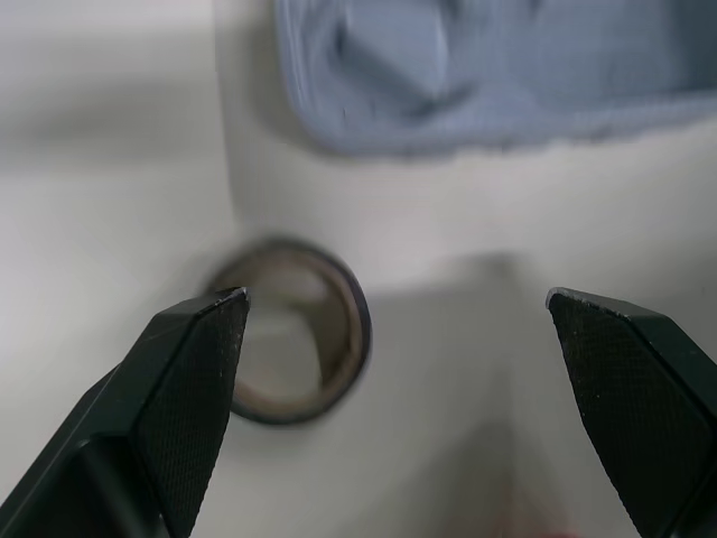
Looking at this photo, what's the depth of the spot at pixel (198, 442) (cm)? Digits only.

7.3

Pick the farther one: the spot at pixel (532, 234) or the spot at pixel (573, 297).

spot at pixel (532, 234)

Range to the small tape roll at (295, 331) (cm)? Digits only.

10.3

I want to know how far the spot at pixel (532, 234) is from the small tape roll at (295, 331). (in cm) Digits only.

6.5

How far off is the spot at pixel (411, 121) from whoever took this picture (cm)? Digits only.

10.3

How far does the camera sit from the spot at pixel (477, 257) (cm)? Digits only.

11.2

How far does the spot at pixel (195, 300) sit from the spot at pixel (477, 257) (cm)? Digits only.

6.8

